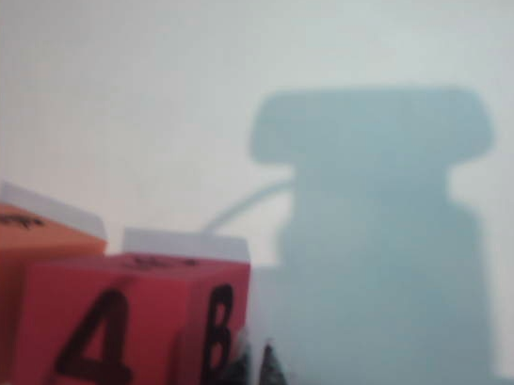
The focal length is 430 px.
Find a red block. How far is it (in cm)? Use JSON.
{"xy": [128, 334], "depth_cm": 10.9}
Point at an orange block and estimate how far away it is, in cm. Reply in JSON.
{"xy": [25, 237], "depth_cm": 14.0}
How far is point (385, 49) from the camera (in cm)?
15.2
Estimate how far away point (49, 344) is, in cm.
11.3
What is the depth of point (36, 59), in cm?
18.5
